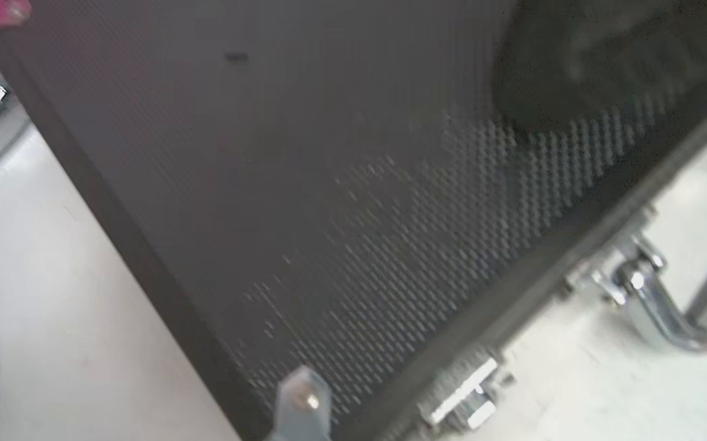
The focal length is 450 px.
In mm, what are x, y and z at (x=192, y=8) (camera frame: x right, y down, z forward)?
(-50, -60, 142)

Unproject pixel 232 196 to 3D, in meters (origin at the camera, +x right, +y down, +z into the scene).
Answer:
(-0.031, -0.005, 0.114)

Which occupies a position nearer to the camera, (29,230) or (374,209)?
(374,209)

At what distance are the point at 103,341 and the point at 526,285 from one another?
0.15 m

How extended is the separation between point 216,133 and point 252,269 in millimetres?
39

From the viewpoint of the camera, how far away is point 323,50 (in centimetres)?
12.6

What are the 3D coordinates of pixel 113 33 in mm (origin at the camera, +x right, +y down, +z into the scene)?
(-78, -56, 144)

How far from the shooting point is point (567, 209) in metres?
0.10

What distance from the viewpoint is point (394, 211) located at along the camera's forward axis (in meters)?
0.11

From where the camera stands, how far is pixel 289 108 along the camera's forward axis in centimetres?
12.1

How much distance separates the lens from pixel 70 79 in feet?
0.46

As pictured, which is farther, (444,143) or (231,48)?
(231,48)

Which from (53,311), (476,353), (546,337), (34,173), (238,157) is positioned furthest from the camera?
(34,173)

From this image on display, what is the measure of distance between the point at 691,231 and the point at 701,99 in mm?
56

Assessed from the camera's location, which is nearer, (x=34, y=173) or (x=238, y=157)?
(x=238, y=157)

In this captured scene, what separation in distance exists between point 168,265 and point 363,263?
5.0cm

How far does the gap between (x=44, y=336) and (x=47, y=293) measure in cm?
1.8

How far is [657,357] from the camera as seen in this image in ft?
0.44

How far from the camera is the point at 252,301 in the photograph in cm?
10.2

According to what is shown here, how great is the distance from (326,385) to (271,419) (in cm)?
1.4

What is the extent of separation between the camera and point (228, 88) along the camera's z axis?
127 millimetres

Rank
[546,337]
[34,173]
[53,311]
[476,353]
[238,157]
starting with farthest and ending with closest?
[34,173]
[53,311]
[546,337]
[238,157]
[476,353]

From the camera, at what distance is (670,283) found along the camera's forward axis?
141 mm
